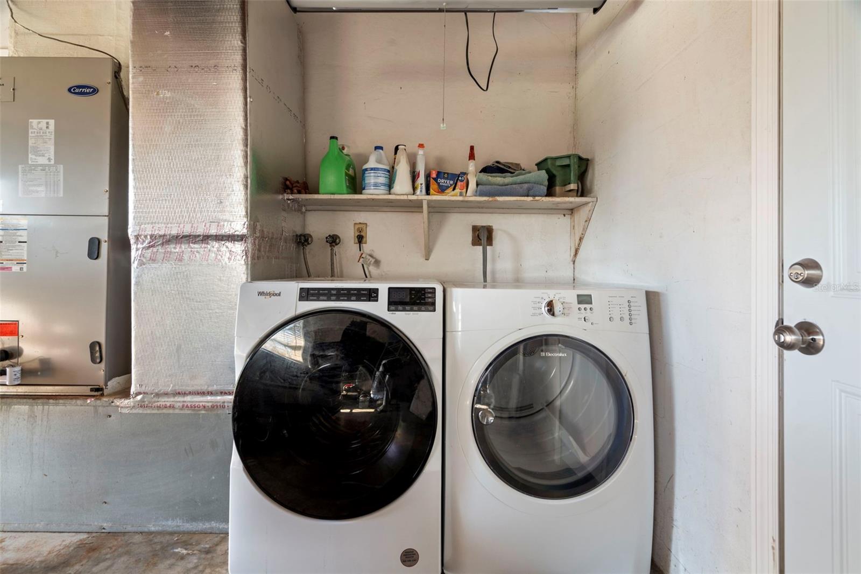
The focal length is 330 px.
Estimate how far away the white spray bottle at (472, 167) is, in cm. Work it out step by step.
Endpoints: (473, 145), (471, 196)
Physical size ≈ 24.7 cm
Size in the image = √((473 - 471)² + (196 - 145)²) = 51 px
Depth = focal length · physical size / size in the image = 330 · 24.7 / 51 = 159.8 cm
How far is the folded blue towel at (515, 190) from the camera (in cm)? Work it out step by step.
Endpoints: (476, 190), (546, 190)
Physical size ≈ 32.2 cm
Size in the image = 546 - 476 = 70 px
Depth = focal length · physical size / size in the image = 330 · 32.2 / 70 = 151.8 cm
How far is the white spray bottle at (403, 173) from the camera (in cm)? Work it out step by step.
Endpoints: (401, 145), (401, 195)
Physical size ≈ 24.0 cm
Size in the image = 195 - 145 = 50 px
Depth = focal length · physical size / size in the image = 330 · 24.0 / 50 = 158.4 cm
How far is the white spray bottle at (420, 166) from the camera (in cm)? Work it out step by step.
Endpoints: (420, 143), (420, 195)
Physical size ≈ 25.3 cm
Size in the image = 195 - 143 = 52 px
Depth = focal length · physical size / size in the image = 330 · 25.3 / 52 = 160.6 cm
